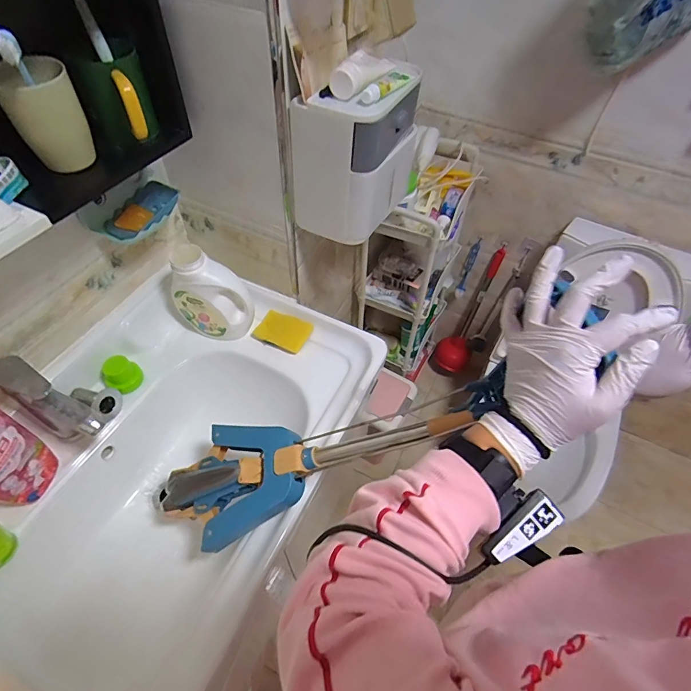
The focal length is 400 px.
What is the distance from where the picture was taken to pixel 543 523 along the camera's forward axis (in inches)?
12.71

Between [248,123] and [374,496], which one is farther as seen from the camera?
[248,123]

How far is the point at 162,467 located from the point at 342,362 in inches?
16.12

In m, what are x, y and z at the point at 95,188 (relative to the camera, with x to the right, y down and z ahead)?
(-0.349, -0.219, 0.565)

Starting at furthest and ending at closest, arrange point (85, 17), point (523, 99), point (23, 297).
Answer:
point (523, 99), point (23, 297), point (85, 17)

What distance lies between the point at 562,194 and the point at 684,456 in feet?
3.915

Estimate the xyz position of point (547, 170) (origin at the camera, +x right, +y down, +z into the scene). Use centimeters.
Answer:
(52.8, -45.7, 105.9)

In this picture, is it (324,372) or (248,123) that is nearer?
(248,123)

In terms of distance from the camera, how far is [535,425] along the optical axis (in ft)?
1.062

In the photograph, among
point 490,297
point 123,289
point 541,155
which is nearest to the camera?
point 123,289

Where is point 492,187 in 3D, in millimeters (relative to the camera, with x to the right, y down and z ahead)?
(407, -437, 1118)

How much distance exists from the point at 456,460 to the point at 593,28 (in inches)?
32.32

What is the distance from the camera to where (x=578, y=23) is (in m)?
0.708

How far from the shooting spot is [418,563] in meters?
0.280

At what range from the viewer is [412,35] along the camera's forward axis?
0.904m

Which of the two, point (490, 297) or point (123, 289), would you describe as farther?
point (490, 297)

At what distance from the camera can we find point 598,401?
0.985 feet

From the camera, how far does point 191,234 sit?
2.729 ft

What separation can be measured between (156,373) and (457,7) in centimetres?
95.8

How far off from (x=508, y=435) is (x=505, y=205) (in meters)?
1.008

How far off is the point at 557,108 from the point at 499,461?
938 millimetres

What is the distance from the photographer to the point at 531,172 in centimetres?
107.9

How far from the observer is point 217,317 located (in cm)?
76.9
